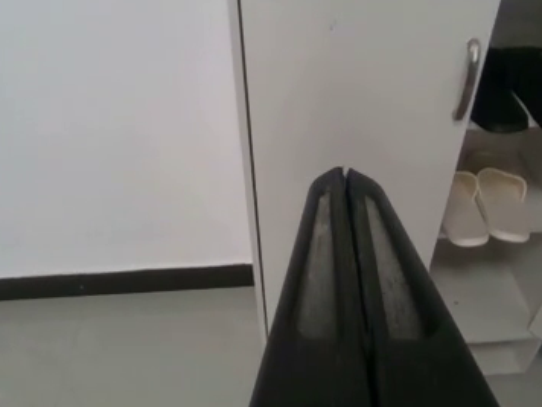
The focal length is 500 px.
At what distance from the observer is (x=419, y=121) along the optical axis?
477 millimetres

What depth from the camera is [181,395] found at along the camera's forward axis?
0.879m

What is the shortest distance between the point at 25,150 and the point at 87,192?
0.115m

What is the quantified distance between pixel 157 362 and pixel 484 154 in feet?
2.253

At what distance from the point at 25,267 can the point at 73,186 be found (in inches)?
9.46

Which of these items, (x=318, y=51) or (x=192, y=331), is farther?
(x=192, y=331)

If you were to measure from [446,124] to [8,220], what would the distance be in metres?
0.756

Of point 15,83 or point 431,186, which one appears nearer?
point 431,186

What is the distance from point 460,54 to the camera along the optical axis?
0.430 metres

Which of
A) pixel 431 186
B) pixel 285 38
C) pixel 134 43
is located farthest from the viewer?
pixel 134 43

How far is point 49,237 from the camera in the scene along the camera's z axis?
92.1cm

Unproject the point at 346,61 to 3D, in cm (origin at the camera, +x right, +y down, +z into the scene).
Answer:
(6.5, -12.2, 42.7)

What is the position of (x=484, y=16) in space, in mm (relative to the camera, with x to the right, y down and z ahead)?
(180, -157, 407)

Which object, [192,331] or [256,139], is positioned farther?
[192,331]

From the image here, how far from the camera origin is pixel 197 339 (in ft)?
3.115

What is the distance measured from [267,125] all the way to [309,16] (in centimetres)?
10.7

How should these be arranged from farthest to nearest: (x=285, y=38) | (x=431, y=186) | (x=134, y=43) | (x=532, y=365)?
(x=532, y=365)
(x=134, y=43)
(x=431, y=186)
(x=285, y=38)

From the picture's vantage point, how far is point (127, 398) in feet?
2.887

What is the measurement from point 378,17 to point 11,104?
57.1 centimetres

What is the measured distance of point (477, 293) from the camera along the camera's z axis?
85.2 cm

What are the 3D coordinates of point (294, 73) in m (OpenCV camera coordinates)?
(0.021, -0.111, 0.429)

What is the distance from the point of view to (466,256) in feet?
2.975

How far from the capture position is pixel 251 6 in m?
0.386
